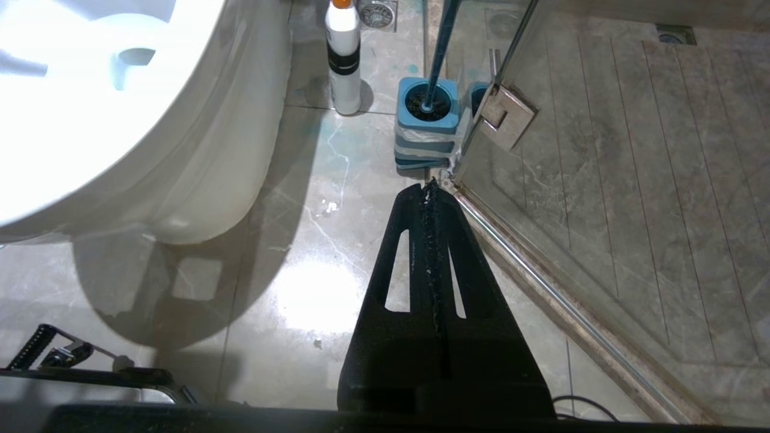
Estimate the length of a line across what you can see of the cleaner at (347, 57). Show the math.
Physical span ≈ 5.3 cm
Edge pixels: (328, 58), (359, 57)
Apparent span = √((359 − 328)² + (58 − 57)²) = 31 px
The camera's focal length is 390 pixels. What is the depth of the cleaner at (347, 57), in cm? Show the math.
Depth = focal length × physical span / apparent span = 390 × 5.3 / 31 = 66.7 cm
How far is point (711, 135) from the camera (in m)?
0.348
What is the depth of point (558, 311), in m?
0.648
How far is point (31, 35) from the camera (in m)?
0.507
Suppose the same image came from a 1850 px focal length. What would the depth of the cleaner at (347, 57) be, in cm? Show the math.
Depth = focal length × physical span / apparent span = 1850 × 5.3 / 31 = 316.3 cm
